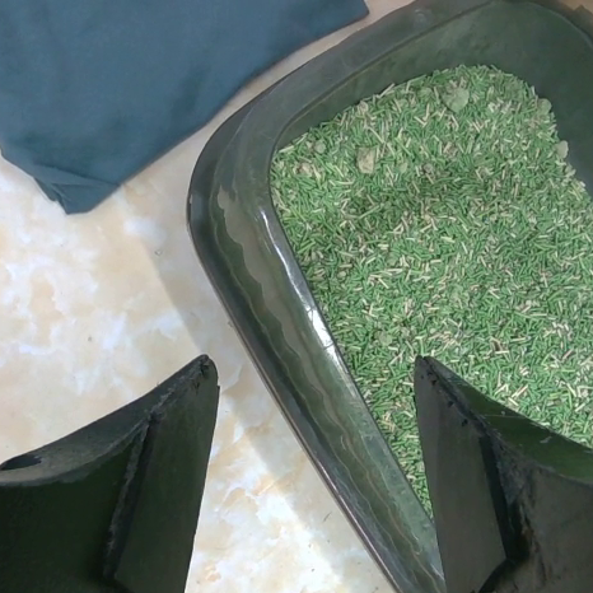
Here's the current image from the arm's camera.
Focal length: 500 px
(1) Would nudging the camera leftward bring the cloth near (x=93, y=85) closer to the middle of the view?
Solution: yes
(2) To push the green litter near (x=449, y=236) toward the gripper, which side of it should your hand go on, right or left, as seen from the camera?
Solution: right
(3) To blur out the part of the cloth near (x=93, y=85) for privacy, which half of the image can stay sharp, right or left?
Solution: right
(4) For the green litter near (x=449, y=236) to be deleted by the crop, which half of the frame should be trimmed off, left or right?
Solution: right
